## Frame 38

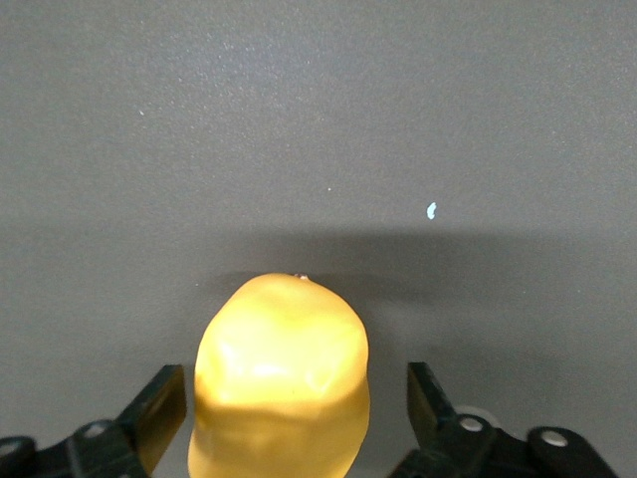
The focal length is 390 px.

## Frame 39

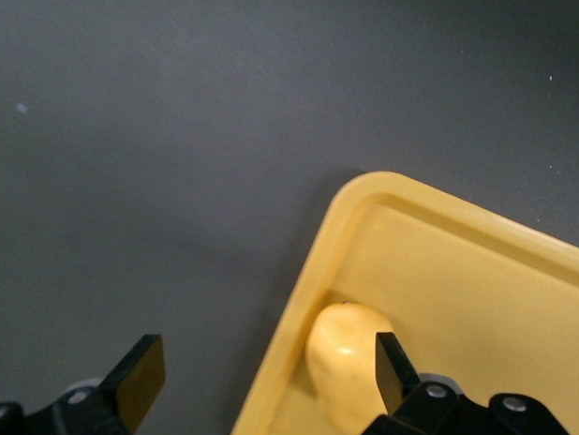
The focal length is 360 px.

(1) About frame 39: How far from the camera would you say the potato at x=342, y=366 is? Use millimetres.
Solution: 244 mm.
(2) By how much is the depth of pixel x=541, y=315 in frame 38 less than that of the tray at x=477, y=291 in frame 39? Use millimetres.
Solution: 94 mm.
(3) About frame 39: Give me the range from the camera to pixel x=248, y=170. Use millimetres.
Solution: 283 mm.
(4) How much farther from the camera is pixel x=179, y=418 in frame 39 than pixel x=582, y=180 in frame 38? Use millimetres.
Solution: 158 mm.
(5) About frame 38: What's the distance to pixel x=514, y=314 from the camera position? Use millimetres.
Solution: 169 mm.
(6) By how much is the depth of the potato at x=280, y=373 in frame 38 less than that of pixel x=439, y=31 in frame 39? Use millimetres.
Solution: 132 mm.
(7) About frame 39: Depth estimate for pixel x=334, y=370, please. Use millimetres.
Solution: 246 mm.
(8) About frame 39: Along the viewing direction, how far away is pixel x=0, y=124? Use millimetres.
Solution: 310 mm.
